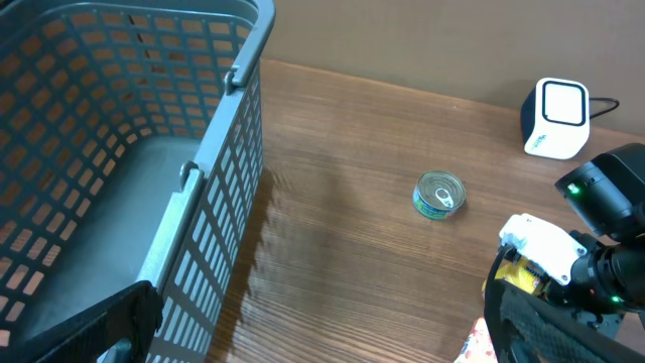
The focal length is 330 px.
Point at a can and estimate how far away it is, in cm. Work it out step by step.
Pixel: (439, 191)
Opposite edges: (417, 184), (460, 206)
Size in the image = sqrt((460 - 417)^2 + (206 - 184)^2) = 48 px
Physical size ≈ 7.2 cm
Distance from the camera = focal length * physical size / size in the image = 330 * 7.2 / 48 = 49.5 cm
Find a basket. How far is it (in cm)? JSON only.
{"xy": [131, 124], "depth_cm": 52.4}
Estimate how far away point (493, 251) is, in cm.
48.7
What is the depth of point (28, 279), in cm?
38.9
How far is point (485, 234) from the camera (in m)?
0.502
